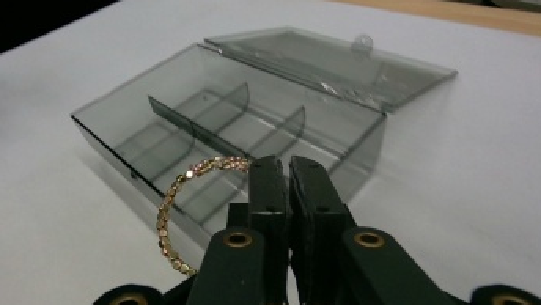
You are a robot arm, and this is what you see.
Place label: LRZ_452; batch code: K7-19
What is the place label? LRZ_452
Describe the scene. A black gripper holds a shiny gold beaded chain over a white surface. Behind it is an open, clear grey plastic box with dividers and a hinged lid. A strip of wood colour and some dark areas show at the top edges.
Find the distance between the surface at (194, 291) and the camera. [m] 0.055 m.
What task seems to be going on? The gripper seems to be putting a gold beaded chain into, or taking it out of, a divided plastic box.
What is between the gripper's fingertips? It is a gold-coloured beaded chain that looks like a bracelet.
